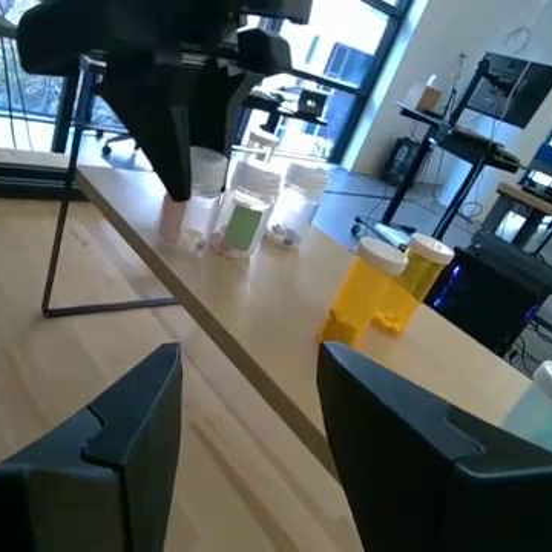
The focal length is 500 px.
Prompt: Give the depth of the green label relative to the camera.
Response: ~12.8 inches.

